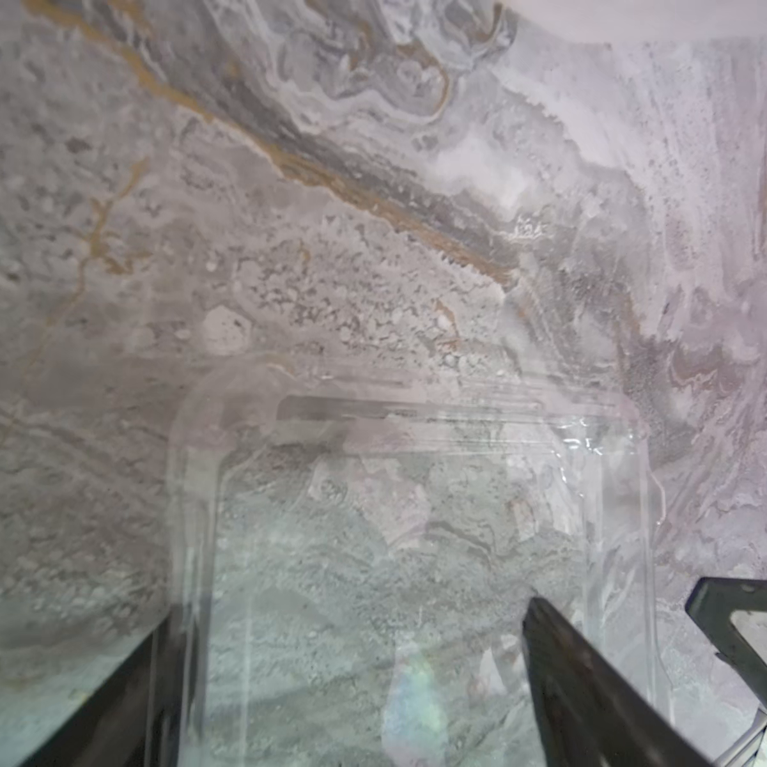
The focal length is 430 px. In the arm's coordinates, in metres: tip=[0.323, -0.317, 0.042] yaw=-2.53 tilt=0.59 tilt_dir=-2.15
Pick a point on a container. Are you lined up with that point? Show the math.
Container: pixel (383, 504)
Going straight down, the gripper lands at: (311, 552)
Offset right in the image ≈ 0.023 m
Offset up in the image ≈ 0.006 m
Image right, in the arm's axes = (cos(yaw), sin(yaw)) = (cos(-2.53), sin(-2.53)) = (-0.819, -0.574)
Image up, in the arm's axes = (-sin(yaw), cos(yaw)) = (0.574, -0.819)
Move = offset right × image right + offset up × image up = 0.023 × (-0.819, -0.574) + 0.006 × (0.574, -0.819) = (-0.015, -0.018) m
Target = tip + move = (0.323, -0.317) + (-0.015, -0.018) = (0.308, -0.335) m
Distance to move = √((-0.015)² + (-0.018)²) = 0.023 m
Lined up (within 0.02 m)? 0.023 ≥ 0.02, so no
